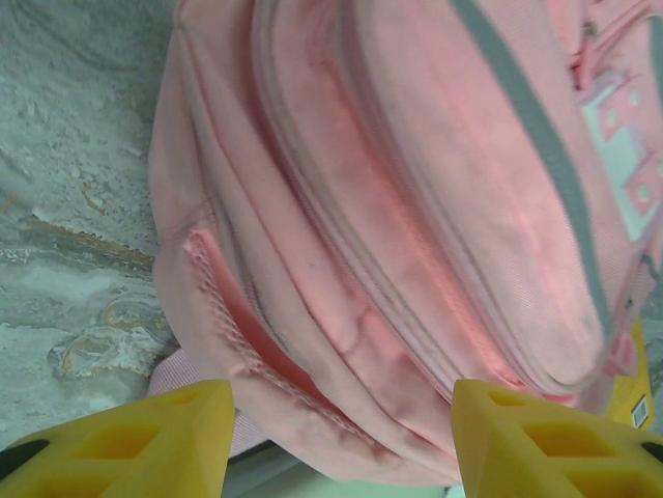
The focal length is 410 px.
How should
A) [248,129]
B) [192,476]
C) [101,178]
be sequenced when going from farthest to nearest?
[101,178]
[248,129]
[192,476]

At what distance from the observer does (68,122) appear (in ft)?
0.595

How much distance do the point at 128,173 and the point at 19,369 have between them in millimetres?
102

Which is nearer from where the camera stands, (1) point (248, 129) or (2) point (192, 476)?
(2) point (192, 476)

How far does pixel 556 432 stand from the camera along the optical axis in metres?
0.071

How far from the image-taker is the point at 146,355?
0.208 meters

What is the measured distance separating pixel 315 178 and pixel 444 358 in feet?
0.269

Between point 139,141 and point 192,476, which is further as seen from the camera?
point 139,141

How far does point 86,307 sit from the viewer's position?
193mm

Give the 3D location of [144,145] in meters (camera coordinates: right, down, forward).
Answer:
(-0.090, -0.051, 0.198)

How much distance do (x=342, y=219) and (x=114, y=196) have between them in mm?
122

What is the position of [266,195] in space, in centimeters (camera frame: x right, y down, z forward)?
(-2.1, -1.8, 13.7)

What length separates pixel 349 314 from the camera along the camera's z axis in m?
0.147

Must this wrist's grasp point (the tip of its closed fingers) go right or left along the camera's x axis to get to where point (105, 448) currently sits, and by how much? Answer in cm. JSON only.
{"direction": "left", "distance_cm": 4.0}

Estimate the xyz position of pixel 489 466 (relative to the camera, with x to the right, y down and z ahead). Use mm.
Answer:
(29, 39, 72)

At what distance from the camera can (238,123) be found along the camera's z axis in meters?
0.134

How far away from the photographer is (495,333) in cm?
15.6

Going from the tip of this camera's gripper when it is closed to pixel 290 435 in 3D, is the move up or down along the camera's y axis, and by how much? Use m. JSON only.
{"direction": "down", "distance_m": 0.037}

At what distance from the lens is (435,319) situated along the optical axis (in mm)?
149

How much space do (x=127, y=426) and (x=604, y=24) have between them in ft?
1.022

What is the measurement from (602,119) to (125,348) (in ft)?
0.989

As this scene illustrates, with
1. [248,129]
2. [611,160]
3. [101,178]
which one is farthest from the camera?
[611,160]

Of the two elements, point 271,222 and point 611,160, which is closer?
point 271,222

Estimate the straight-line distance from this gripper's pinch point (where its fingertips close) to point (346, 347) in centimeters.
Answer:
5.4

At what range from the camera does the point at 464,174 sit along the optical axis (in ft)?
0.460

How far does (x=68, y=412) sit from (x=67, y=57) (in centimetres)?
16.4

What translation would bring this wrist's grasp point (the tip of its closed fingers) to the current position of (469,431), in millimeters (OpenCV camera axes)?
(27, 2, -11)
